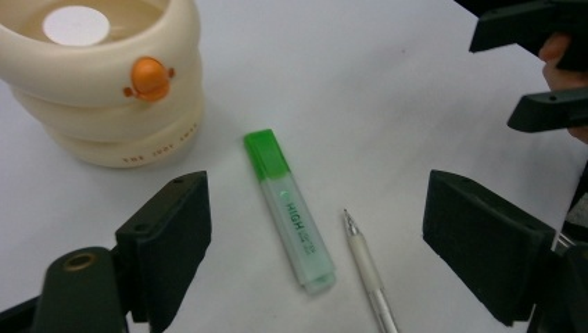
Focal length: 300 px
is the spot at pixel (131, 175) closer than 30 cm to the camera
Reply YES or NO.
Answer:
YES
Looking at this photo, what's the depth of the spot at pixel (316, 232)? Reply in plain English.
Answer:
The spot at pixel (316, 232) appears at a camera distance of 20.4 cm.
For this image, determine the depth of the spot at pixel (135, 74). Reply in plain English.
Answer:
In this image, the depth of the spot at pixel (135, 74) is roughly 13.4 cm.
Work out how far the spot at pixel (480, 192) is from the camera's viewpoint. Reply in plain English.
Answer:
The distance from the camera to the spot at pixel (480, 192) is 8.1 cm.
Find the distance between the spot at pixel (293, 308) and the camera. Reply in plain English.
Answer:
The z-distance from the camera to the spot at pixel (293, 308) is 19.1 cm.
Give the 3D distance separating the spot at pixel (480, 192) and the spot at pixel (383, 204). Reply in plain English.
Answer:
The estimated distance from the spot at pixel (383, 204) to the spot at pixel (480, 192) is 16.3 cm.
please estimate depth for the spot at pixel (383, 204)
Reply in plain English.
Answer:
The range from the camera to the spot at pixel (383, 204) is 24.1 cm.
